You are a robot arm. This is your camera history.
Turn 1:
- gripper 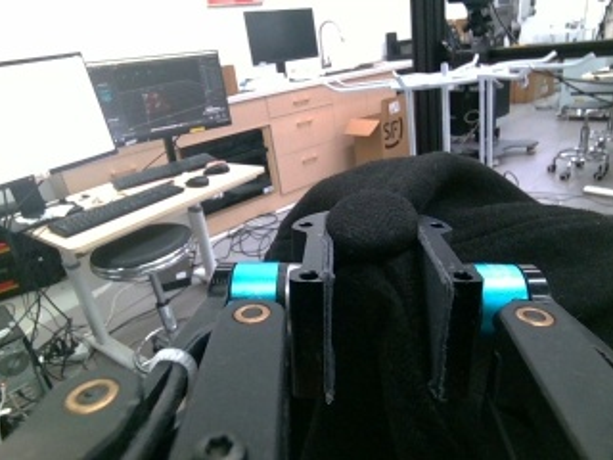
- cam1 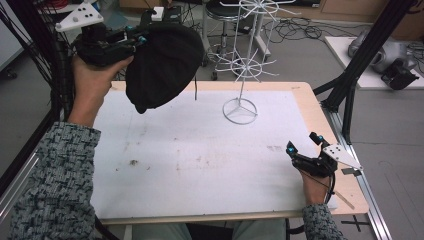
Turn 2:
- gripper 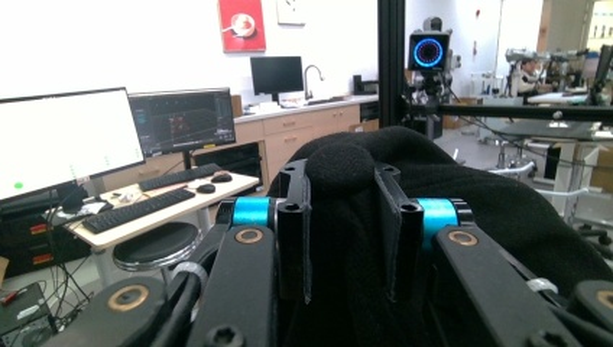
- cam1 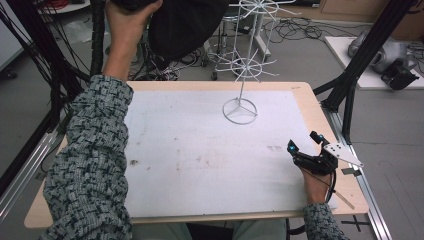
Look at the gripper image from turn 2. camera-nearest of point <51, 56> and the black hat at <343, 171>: The black hat at <343, 171>
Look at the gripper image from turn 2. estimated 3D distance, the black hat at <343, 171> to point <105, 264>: 5.8 feet
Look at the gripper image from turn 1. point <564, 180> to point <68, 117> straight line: 9.6 feet
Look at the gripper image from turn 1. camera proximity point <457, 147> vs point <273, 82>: Point <273, 82>
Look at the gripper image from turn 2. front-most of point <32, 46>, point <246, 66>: Point <32, 46>
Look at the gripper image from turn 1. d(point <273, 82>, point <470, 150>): 5.6 feet
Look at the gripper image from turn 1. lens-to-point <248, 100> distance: 9.1 feet
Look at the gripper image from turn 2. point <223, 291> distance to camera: 0.2 feet
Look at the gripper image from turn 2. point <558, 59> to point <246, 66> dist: 14.1 feet
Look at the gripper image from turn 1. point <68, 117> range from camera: 4.8 feet
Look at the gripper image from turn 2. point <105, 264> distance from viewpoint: 4.9 feet
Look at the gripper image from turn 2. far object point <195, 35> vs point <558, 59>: Point <558, 59>
